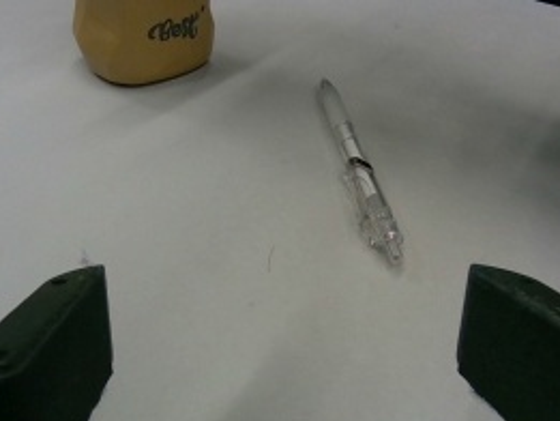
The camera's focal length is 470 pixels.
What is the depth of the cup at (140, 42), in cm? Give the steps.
Physical size ~ 8.0 cm
Opposite edges: (78, 42), (213, 42)
Apparent size = 213 - 78 = 135 px
Distance = focal length * physical size / apparent size = 470 * 8.0 / 135 = 27.9 cm
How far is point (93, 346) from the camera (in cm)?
8.9
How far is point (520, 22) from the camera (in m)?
0.408
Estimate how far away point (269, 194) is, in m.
0.226
